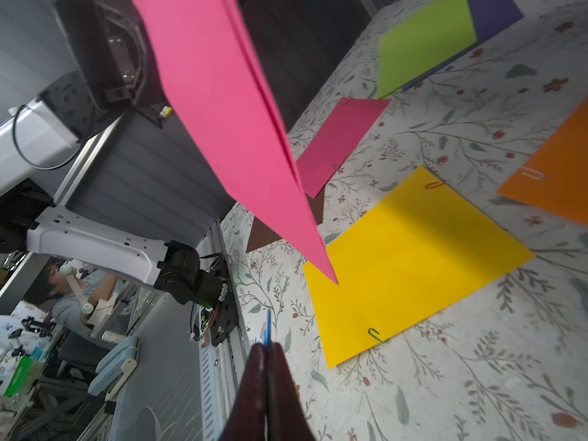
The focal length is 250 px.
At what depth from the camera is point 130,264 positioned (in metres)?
0.40

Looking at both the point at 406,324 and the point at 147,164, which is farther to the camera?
the point at 147,164

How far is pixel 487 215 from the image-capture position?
0.26 metres

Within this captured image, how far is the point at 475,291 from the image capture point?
0.23 metres

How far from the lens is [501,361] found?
20.1 centimetres

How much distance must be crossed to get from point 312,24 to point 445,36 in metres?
0.37

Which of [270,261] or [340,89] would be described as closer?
[270,261]

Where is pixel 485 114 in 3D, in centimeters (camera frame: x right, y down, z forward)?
(22.0, -11.5, 30.9)

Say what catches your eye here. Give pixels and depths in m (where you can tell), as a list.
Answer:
- green paperclip (374, 334): 0.270 m
- blue paperclip (268, 327)
- pink document (233, 114)

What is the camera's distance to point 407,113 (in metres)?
0.40

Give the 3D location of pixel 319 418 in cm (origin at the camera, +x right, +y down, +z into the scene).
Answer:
(2.5, 19.4, 26.7)

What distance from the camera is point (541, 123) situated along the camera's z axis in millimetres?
263

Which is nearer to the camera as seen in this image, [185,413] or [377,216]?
[377,216]

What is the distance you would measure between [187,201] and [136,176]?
5.95 inches

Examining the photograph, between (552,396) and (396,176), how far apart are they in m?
0.24

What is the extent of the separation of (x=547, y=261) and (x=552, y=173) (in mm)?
76

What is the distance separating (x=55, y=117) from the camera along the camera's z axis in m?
0.25

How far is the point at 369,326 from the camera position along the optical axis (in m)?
0.28
